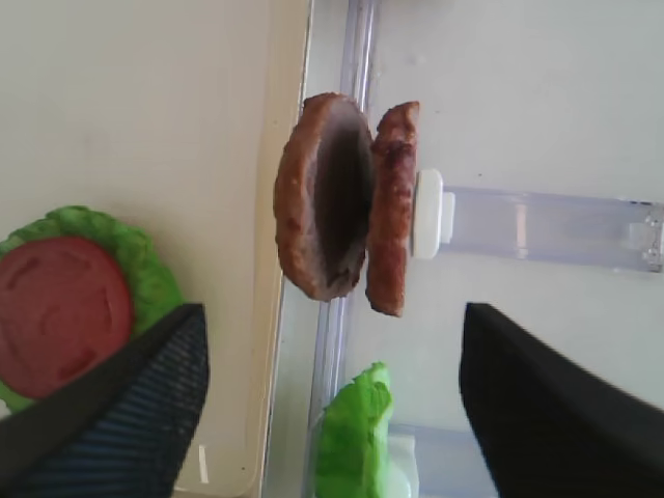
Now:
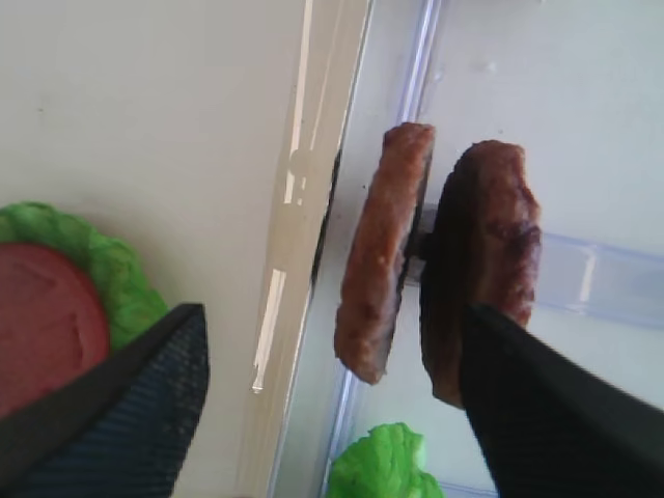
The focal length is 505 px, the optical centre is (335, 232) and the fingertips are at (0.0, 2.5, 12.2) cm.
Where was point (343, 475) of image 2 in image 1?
[335, 421]
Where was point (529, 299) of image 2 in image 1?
[406, 196]
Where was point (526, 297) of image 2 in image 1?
[403, 195]
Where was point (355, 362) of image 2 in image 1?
[293, 272]
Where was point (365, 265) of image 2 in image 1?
[285, 188]
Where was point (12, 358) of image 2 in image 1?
[60, 326]
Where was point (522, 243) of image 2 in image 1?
[395, 155]
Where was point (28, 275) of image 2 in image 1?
[70, 260]
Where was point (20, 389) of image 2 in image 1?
[67, 350]
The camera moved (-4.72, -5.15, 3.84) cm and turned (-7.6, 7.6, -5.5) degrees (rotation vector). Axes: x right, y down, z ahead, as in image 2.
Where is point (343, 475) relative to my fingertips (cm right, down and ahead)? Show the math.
In image 1: (335, 421)
Lens distortion: small
With the camera's turn undone = (335, 421) rotated by (7.6, -7.6, 5.5) degrees = (254, 345)
Shift in y = 345 - 475 = -130 px
Pixels from centre = 345 - 232 = 113 px
Depth = (focal length × move down - pixels from centre × move ahead) / shift = (505 × (-5.15) - 113 × 3.84) / (-130) = (-2600.75 - 433.92) / (-130) = -3034.67 / (-130) = 23.3 cm
Right of the camera = (x - centre x) × depth / focal length = (343 - 335) × 23.3 / 505 = 0.4 cm
Down from the camera = (y - centre y) × depth / focal length = (475 - 232) × 23.3 / 505 = 11.2 cm
From the fingertips = (right, down, depth) - fingertips = (0.4, 11.2, 23.3) - (0.0, 2.5, 12.2) = (0.4, 8.7, 11.1) cm
Is that point where the fingertips would close? no
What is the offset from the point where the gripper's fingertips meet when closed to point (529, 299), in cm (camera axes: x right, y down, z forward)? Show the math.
In image 1: (406, 196)
Lens distortion: small
With the camera's turn undone = (406, 196) rotated by (7.6, -7.6, 5.5) degrees = (346, 132)
Shift in x = 346 - 529 = -183 px
Pixels from centre = 346 - 335 = 11 px
Depth = (focal length × move right - pixels from centre × move ahead) / shift = (505 × (-4.72) - 11 × 3.84) / (-183) = (-2383.6 - 42.24) / (-183) = -2425.84 / (-183) = 13.3 cm
Right of the camera = (x - centre x) × depth / focal length = (529 - 335) × 13.3 / 505 = 5.1 cm
Down from the camera = (y - centre y) × depth / focal length = (299 - 232) × 13.3 / 505 = 1.8 cm
From the fingertips = (right, down, depth) - fingertips = (5.1, 1.8, 13.3) - (0.0, 2.5, 12.2) = (5.1, -0.7, 1.1) cm
Is that point where the fingertips would close? no
